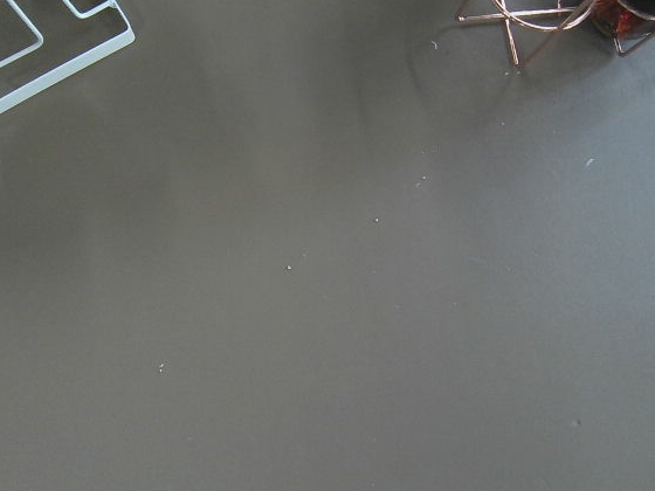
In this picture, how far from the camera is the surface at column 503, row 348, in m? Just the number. 0.395
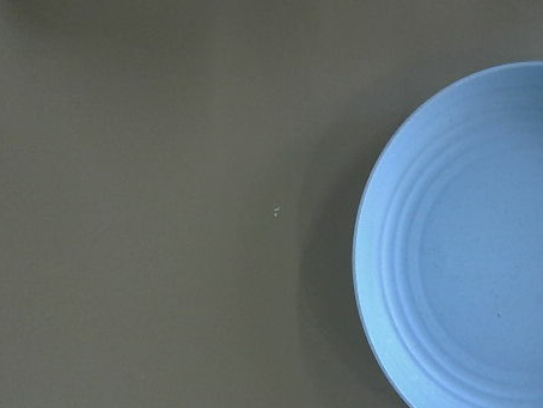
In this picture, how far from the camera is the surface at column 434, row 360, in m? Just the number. 0.311
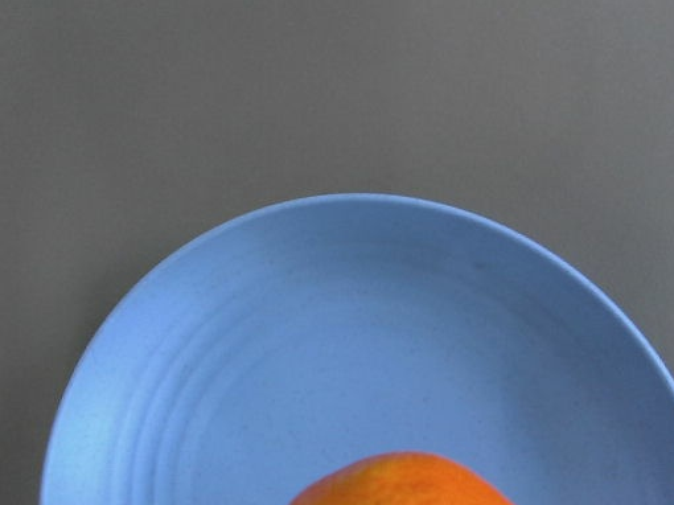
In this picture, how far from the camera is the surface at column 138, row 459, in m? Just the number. 0.232
